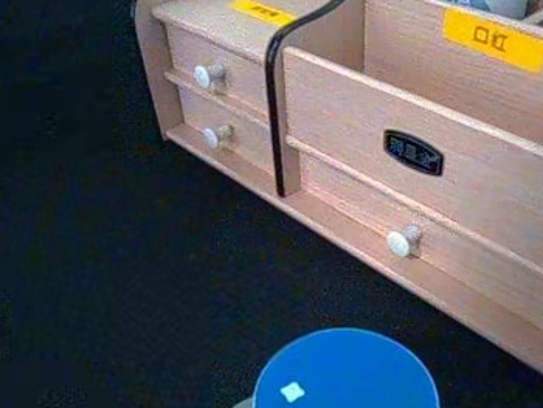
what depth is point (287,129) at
roughly 0.306 m
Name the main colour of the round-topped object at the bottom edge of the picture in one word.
Blue
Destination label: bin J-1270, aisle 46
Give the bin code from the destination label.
J-1270
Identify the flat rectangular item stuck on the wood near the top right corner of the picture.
A yellow label with Chinese characters
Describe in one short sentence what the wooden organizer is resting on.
The wooden organizer is resting on a black surface.
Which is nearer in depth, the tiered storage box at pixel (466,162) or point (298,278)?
the tiered storage box at pixel (466,162)
